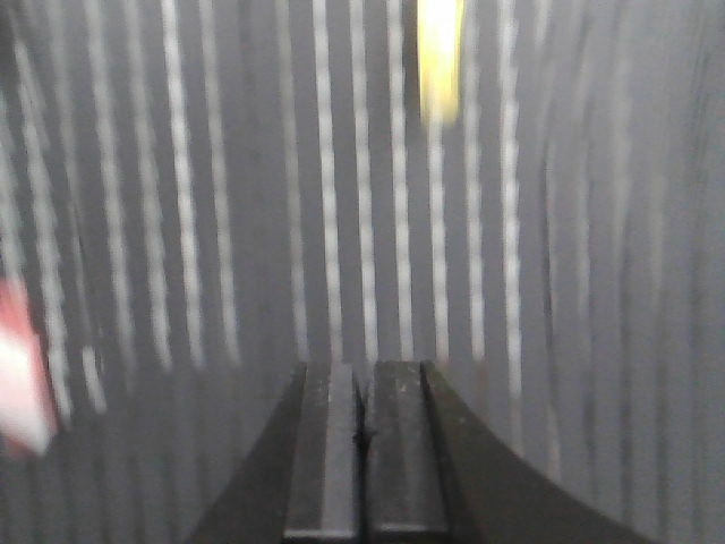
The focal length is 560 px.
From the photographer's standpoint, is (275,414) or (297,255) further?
(297,255)

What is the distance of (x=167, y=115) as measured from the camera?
0.860 feet

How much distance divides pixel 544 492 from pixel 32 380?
10.57 inches

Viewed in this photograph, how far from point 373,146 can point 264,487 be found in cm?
20.5

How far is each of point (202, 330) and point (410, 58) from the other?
15.9 centimetres

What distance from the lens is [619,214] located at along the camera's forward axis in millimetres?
258

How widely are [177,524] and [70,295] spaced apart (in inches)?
4.67

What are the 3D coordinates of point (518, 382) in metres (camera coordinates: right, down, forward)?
(0.071, 0.059, 0.259)

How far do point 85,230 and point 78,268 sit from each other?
18 mm

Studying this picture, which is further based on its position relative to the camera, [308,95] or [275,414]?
[308,95]

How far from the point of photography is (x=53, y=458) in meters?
0.27

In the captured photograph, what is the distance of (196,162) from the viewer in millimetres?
262

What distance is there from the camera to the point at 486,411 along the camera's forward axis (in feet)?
0.85

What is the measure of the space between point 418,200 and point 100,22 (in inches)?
6.64

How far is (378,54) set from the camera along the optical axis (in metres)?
0.26

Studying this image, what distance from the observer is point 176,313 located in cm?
26.4

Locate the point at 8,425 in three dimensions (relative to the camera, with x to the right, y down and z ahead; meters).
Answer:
(-0.168, 0.081, 0.268)

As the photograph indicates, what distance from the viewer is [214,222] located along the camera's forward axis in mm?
262

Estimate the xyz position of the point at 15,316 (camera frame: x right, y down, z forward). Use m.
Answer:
(-0.164, 0.029, 0.266)

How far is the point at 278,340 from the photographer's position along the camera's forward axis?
26.3 centimetres
